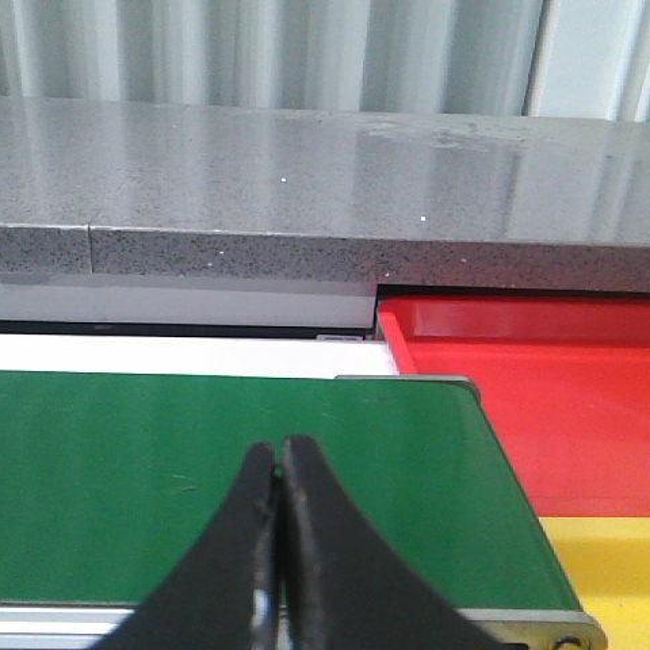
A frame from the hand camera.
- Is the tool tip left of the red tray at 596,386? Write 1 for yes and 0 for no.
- 1
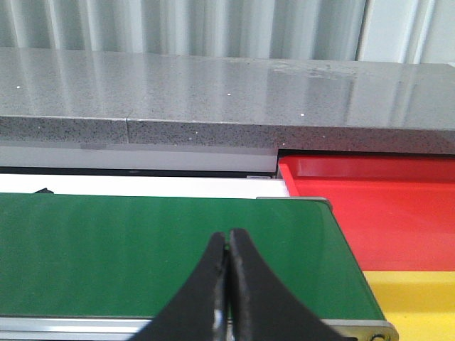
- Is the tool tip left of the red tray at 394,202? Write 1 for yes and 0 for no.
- 1
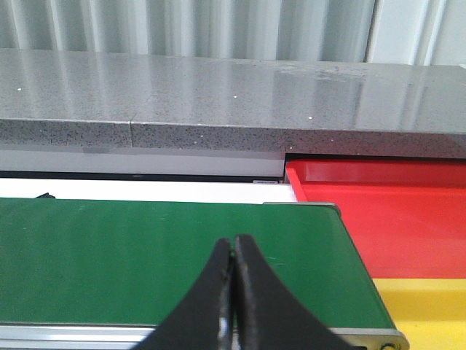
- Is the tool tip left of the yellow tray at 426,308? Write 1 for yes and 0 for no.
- 1
